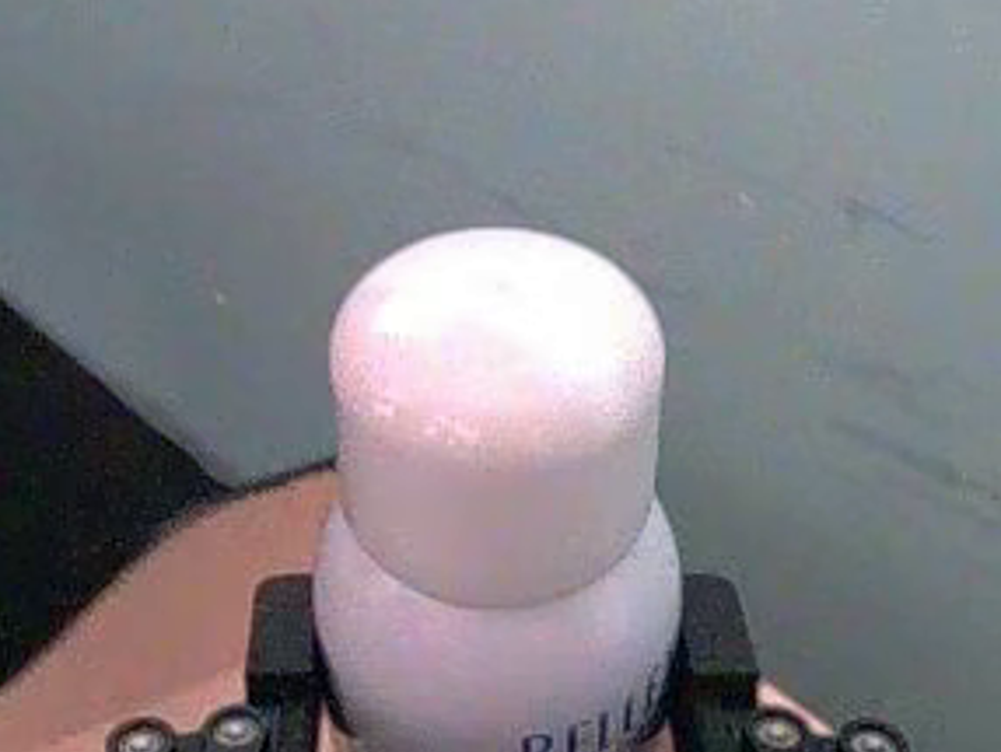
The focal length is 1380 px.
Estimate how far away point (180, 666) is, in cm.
35.3
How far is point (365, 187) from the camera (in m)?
0.51
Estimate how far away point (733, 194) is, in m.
0.39
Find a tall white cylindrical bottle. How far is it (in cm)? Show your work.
Pixel: (498, 575)
Opposite edges: (316, 571), (677, 571)
Size in the image = 677 - 316 = 361 px
Physical size ≈ 3.7 cm
Distance = focal length · physical size / size in the image = 1380 · 3.7 / 361 = 14.1 cm
